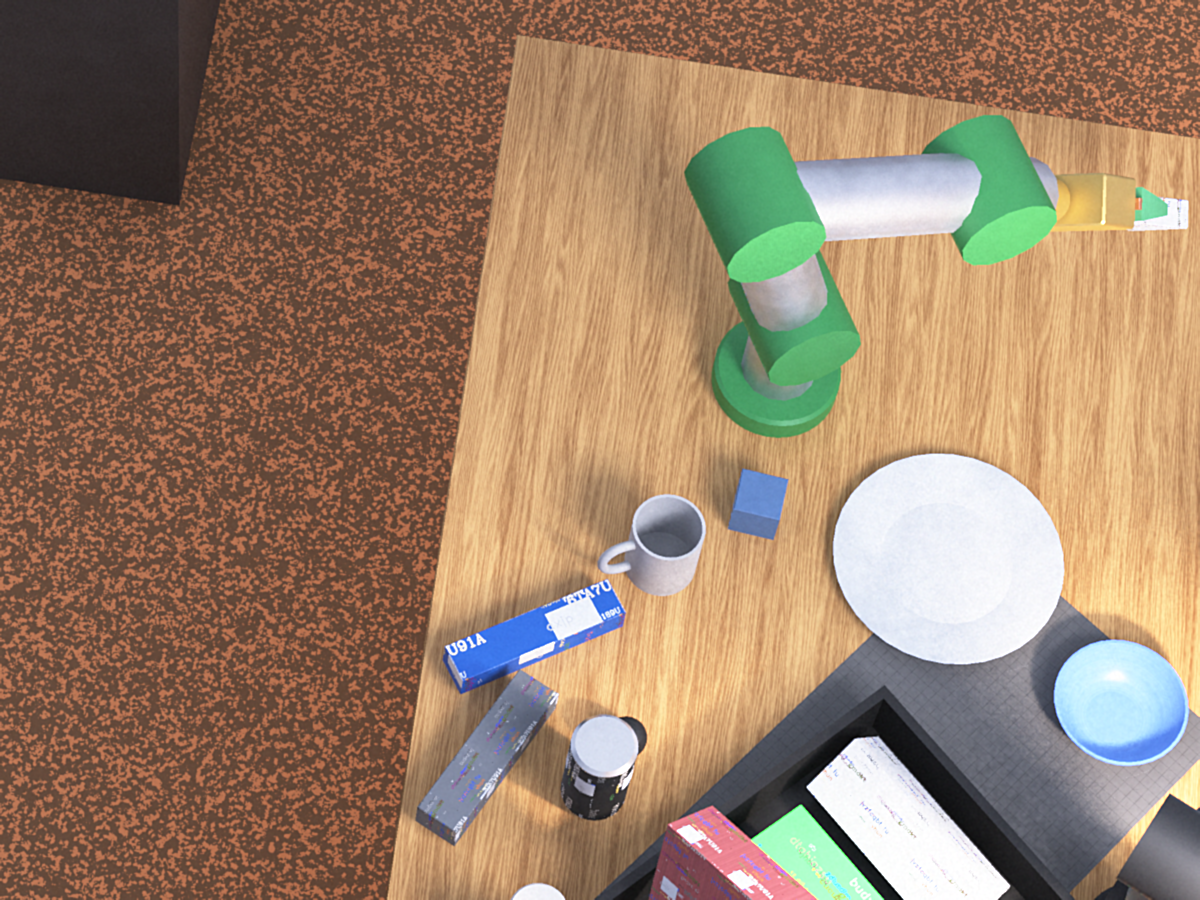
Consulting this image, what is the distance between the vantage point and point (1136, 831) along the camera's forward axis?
12.409 ft

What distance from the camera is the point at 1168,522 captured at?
3949 millimetres

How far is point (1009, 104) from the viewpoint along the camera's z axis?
16.601 feet

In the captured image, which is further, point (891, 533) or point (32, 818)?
point (32, 818)

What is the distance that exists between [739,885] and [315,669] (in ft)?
3.951

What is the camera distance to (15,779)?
14.686 feet

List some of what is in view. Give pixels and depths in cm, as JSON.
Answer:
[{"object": "mug", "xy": [660, 546], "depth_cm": 387.4}, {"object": "cube", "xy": [758, 504], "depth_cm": 385.7}]

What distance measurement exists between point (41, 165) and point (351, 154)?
1.337 feet

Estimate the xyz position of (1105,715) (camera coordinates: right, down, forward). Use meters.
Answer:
(0.518, 0.272, 3.834)

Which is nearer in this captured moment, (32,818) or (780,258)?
(780,258)

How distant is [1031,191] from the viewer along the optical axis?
12.075 ft

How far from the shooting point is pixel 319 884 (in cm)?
445.2

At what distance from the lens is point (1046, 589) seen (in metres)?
3.883

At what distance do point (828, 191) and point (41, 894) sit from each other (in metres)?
1.427

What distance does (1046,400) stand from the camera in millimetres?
4003

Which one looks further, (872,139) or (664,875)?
(872,139)

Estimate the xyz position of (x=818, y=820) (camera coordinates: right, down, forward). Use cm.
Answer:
(21.9, 37.1, 375.1)

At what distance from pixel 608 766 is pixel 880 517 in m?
0.465
